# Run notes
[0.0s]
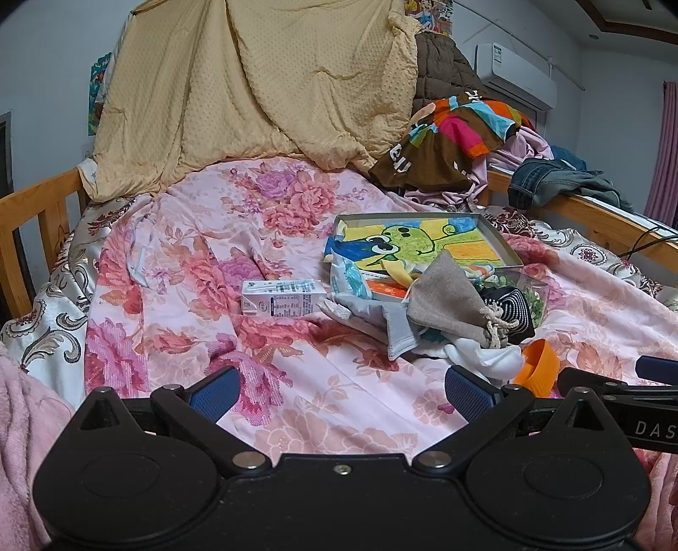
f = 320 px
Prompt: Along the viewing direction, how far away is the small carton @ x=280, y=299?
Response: About 16.0 inches.

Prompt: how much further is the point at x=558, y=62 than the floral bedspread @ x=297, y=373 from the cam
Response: About 54.8 inches.

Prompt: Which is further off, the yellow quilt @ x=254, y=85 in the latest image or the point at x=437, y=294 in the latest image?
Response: The yellow quilt @ x=254, y=85 in the latest image.

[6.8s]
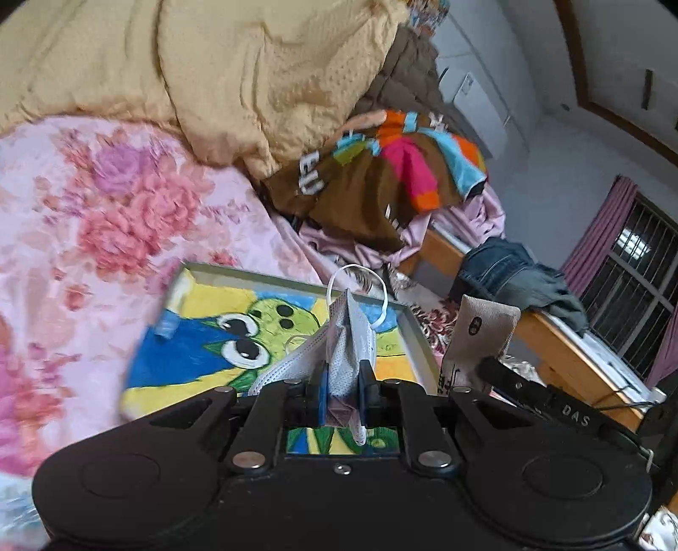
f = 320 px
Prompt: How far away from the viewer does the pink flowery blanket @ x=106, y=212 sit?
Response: About 15.6 inches.

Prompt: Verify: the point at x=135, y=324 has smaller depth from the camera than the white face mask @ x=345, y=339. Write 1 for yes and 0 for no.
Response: 0

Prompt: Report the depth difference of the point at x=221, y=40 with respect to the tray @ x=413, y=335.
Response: About 4.9 inches.

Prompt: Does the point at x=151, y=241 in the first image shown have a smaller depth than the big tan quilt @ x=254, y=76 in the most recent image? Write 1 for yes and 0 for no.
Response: 1

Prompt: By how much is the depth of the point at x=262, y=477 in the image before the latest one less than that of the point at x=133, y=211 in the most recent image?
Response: 15.0 inches.

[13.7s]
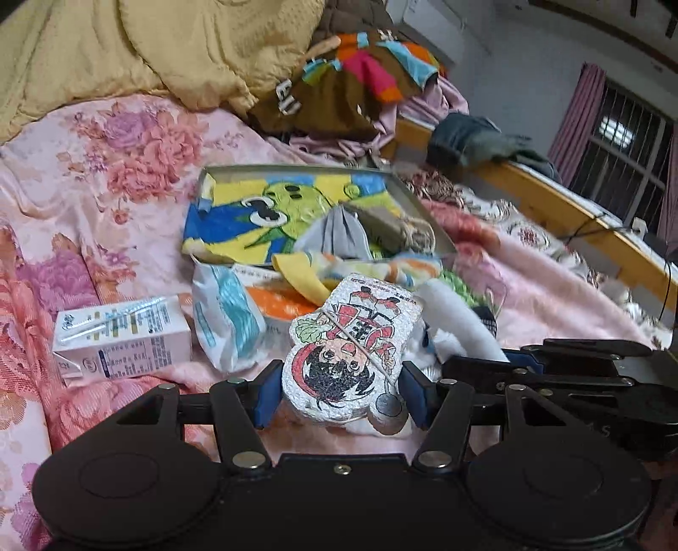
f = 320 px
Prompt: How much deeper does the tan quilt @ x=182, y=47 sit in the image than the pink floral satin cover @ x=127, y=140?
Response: About 4.6 inches.

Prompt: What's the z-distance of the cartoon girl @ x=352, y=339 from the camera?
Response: About 6.4 inches.

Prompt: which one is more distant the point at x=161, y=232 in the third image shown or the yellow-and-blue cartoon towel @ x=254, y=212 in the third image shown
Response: The yellow-and-blue cartoon towel @ x=254, y=212 in the third image shown.

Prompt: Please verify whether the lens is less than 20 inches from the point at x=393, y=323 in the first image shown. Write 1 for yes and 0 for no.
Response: 1

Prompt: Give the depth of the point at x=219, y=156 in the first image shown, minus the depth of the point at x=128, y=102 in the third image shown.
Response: 13.6 inches.

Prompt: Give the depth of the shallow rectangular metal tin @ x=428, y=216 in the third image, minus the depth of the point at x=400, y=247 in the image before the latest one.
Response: -4.0 inches.

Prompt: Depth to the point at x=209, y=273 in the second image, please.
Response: About 15.9 inches.

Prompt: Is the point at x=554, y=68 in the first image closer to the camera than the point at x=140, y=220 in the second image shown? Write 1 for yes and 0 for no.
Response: 0

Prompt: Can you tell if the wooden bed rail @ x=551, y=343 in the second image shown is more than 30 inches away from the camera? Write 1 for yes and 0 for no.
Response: 0

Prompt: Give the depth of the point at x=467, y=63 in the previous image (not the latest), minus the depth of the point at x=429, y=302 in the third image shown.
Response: 48.8 inches.

